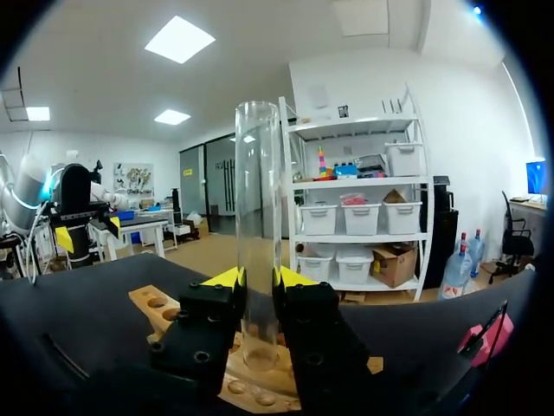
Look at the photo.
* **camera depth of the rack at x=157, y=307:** 0.13 meters
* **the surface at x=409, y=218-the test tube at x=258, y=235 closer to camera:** The test tube at x=258, y=235
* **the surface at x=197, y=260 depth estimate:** 2.51 meters
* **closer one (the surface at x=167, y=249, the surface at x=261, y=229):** The surface at x=261, y=229
